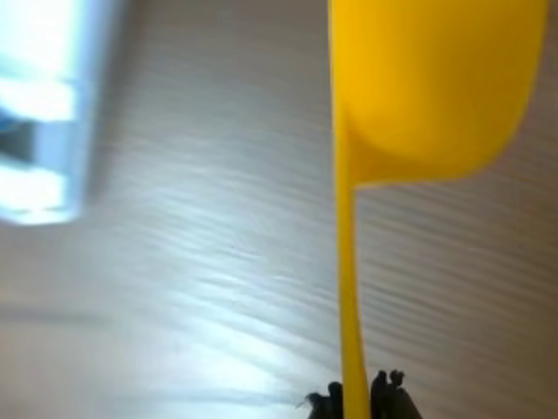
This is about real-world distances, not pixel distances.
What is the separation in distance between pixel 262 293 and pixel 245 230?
0.095 feet

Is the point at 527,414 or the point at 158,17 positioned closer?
the point at 158,17

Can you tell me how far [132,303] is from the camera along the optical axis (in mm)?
270

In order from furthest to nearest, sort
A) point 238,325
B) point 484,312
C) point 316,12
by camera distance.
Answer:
point 238,325 → point 484,312 → point 316,12

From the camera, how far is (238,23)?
8.63 inches

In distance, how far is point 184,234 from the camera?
0.830 ft

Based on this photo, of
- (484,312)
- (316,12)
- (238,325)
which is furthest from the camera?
(238,325)

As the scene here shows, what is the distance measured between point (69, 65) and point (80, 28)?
1.4 cm

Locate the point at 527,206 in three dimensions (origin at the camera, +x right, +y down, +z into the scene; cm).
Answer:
(9.5, -0.1, 22.0)

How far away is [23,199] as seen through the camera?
0.797 feet

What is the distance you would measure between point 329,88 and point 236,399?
0.486 feet

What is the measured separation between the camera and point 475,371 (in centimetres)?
24.9

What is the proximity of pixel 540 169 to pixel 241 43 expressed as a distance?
119 mm

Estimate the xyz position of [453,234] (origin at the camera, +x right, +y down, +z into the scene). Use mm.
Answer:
(69, 10, 230)

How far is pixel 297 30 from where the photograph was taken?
21.6cm

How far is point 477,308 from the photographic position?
9.40 inches

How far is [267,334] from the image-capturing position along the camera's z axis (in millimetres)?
262

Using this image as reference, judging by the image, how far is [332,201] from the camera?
23.5 centimetres

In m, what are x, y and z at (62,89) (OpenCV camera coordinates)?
(-0.074, -0.041, 0.219)

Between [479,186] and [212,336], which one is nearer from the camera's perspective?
[479,186]

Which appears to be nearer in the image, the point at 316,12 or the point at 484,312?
the point at 316,12

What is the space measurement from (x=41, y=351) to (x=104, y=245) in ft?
0.220

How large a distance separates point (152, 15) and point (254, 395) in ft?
0.546
